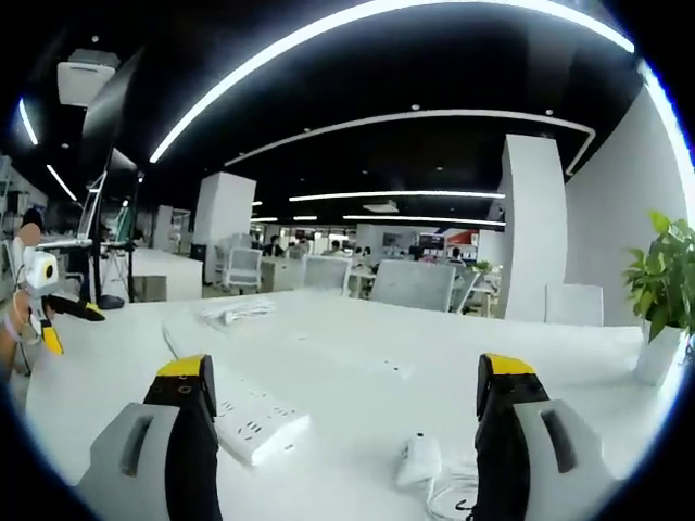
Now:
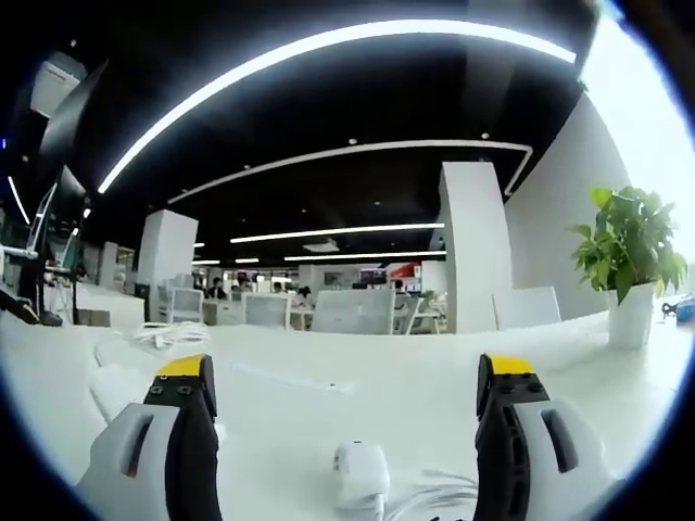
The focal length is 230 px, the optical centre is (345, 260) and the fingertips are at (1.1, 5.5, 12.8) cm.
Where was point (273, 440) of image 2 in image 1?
[344, 424]
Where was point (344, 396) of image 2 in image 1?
[405, 382]
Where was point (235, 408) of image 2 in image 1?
[302, 388]
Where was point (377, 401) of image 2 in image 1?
[433, 390]
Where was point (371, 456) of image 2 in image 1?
[431, 449]
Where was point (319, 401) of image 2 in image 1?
[383, 386]
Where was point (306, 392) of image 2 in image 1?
[371, 376]
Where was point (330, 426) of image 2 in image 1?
[392, 412]
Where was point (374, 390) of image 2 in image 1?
[430, 378]
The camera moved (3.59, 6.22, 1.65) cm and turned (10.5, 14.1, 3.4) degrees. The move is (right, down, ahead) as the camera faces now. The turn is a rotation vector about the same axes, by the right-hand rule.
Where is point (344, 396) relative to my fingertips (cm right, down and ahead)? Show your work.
Match in image 1: (405, 382)
Lens distortion: large, but it has little effect on this depth
With the camera's turn undone = (405, 382) rotated by (-10.5, -14.1, -3.4) degrees = (360, 434)
Disparity in y = 434 - 396 = 38 px
Pixels from centre = 434 - 260 = 174 px
Depth = (focal length * move down - pixels from centre * move ahead) / disparity = (230 * 6.22 - 174 * 1.65) / 38 = (1430.6 - 287.1) / 38 = 1143.5 / 38 = 30.1 cm
Right of the camera ≈ -0.2 cm
Down from the camera ≈ 20.5 cm
Offset = (right, down, depth) - fingertips = (-0.2, 20.5, 30.1) - (1.1, 5.5, 12.8) = (-1.3, 15.0, 17.3) cm
Would closing now pinch that exact spot? no
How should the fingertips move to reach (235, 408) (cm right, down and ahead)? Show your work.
Match in image 1: (302, 388)
Lens distortion: too large to triangulate
Depth ≈ 22.1 cm
Right of the camera ≈ -14.0 cm
Down from the camera ≈ 18.8 cm
Offset = (right, down, depth) - fingertips = (-14.0, 18.8, 22.1) - (1.1, 5.5, 12.8) = (-15.1, 13.3, 9.3) cm
Would closing now pinch that exact spot? no
